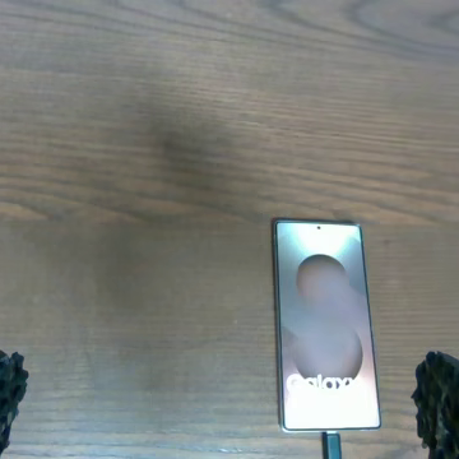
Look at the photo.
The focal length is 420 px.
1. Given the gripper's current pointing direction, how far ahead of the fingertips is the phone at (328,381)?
Approximately 0.161 m.
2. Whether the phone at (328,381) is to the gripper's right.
Yes.
